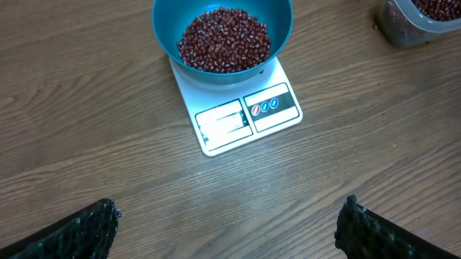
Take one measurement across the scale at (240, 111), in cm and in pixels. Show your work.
Physical span ≈ 15.0 cm
Edges: (187, 109), (283, 73)
Apparent span = √((283 − 187)² + (109 − 73)²) = 103 px
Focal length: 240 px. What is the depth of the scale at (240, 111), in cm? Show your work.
Depth = focal length × physical span / apparent span = 240 × 15.0 / 103 = 35.0 cm
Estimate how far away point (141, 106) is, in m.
0.350
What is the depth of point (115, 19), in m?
0.391
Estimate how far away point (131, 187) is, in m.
0.319
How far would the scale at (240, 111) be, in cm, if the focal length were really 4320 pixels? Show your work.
Depth = focal length × physical span / apparent span = 4320 × 15.0 / 103 = 629.1 cm
